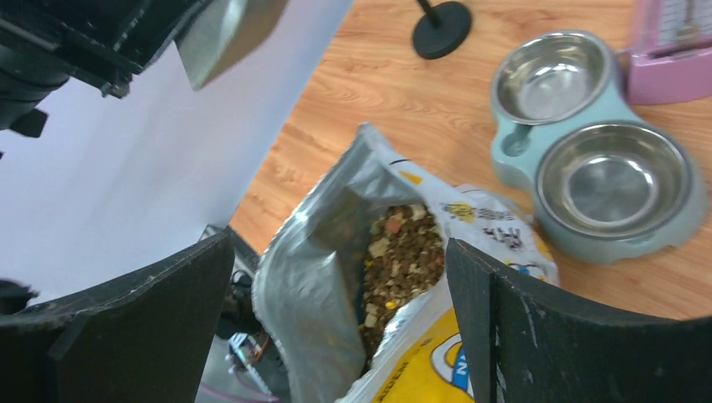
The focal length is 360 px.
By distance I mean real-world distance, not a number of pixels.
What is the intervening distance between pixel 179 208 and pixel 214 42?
669 millimetres

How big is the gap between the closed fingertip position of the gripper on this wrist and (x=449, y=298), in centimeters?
6.9

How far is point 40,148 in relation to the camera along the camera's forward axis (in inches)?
23.87

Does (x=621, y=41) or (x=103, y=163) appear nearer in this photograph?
(x=621, y=41)

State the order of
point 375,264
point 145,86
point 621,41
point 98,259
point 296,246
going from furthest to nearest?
point 98,259
point 145,86
point 621,41
point 375,264
point 296,246

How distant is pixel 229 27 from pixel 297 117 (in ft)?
2.013

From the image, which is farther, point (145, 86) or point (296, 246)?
point (145, 86)

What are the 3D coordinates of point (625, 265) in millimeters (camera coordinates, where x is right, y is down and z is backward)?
(292, 71, -380)

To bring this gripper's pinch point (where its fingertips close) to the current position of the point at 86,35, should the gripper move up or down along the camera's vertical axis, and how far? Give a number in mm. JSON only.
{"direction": "up", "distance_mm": 120}

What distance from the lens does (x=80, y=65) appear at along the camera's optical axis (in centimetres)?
23.0

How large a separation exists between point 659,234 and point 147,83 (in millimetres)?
797

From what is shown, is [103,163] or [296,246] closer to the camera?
[296,246]

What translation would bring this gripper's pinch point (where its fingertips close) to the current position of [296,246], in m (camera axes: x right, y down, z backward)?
(-0.040, 0.021, -0.152)

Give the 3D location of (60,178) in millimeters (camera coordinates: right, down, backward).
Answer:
(-525, -38, -640)

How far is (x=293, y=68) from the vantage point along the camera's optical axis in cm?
85.8

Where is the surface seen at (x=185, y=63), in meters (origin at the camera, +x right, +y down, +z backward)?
(-0.116, -0.094, -0.248)

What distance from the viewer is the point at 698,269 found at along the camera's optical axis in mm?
347

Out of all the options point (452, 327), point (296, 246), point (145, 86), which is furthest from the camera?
point (145, 86)

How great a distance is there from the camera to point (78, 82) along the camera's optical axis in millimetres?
606

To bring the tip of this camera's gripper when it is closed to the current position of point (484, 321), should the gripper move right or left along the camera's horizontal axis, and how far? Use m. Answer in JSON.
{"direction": "right", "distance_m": 0.044}

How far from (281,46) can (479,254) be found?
0.816 meters

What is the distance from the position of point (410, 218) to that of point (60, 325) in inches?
12.33

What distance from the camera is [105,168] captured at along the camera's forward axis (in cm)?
68.1

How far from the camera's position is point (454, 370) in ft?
0.760

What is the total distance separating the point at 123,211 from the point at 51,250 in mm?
136

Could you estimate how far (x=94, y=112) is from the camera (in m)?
0.636

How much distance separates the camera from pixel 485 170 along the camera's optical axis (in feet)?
1.663
